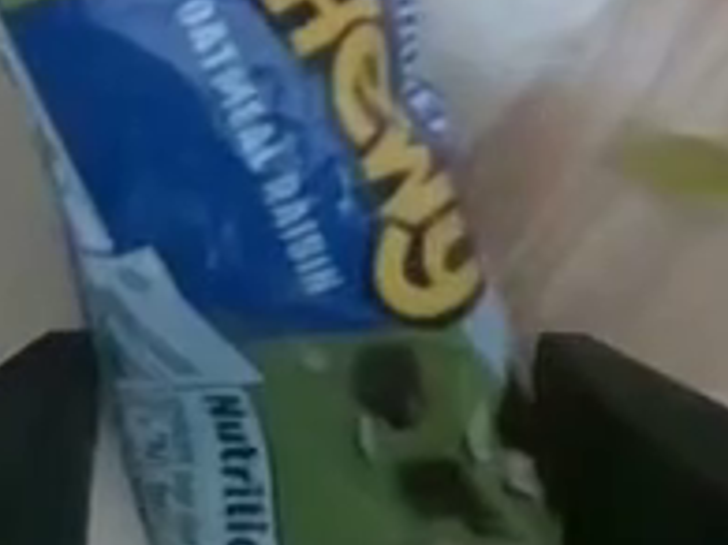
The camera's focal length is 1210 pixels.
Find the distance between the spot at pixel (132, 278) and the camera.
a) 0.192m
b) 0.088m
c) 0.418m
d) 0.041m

b) 0.088m

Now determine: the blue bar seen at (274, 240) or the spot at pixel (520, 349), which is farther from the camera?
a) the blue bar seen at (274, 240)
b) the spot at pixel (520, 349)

b) the spot at pixel (520, 349)

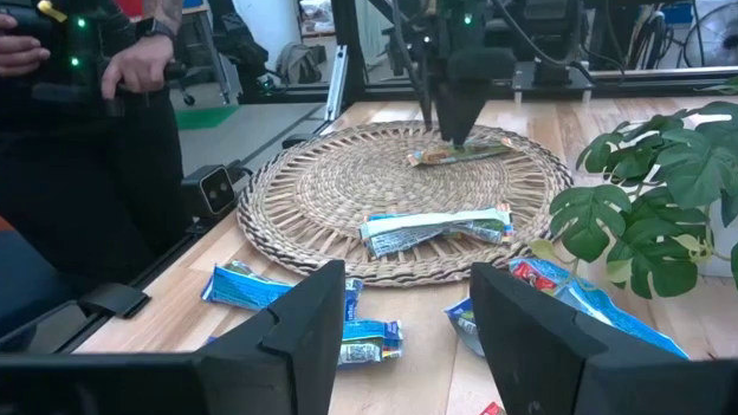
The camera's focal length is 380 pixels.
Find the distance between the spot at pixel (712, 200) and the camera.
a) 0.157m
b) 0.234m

b) 0.234m

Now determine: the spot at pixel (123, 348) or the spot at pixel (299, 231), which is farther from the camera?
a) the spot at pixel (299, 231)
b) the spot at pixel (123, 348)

a) the spot at pixel (299, 231)

